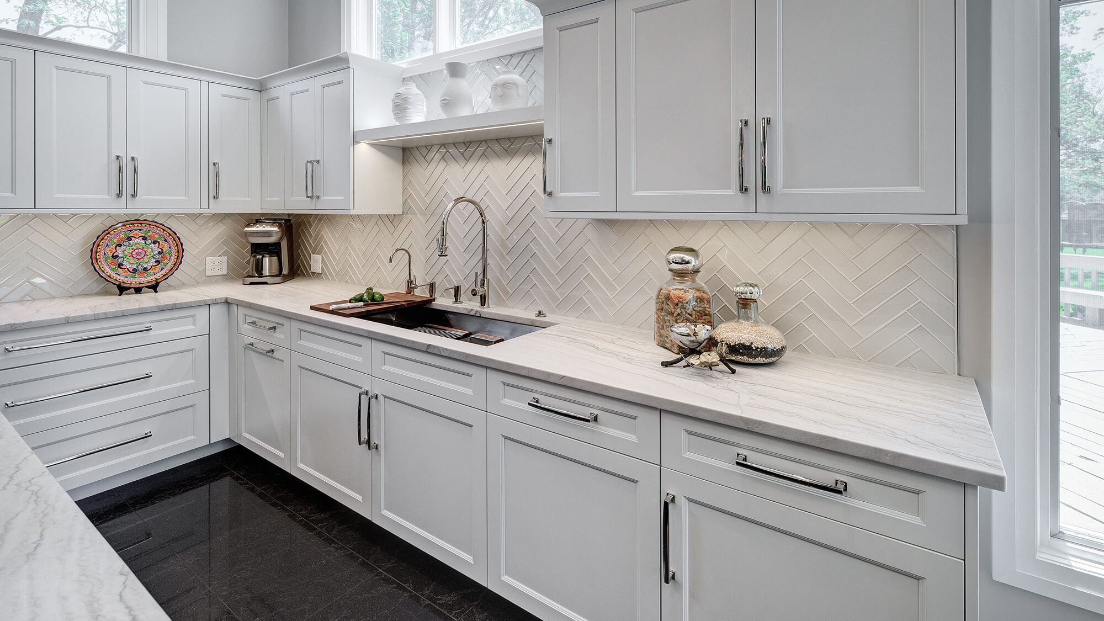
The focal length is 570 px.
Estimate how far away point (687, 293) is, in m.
1.876
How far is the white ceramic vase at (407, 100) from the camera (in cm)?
285.0
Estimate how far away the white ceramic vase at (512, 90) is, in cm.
237.7
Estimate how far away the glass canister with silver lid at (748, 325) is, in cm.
173.7
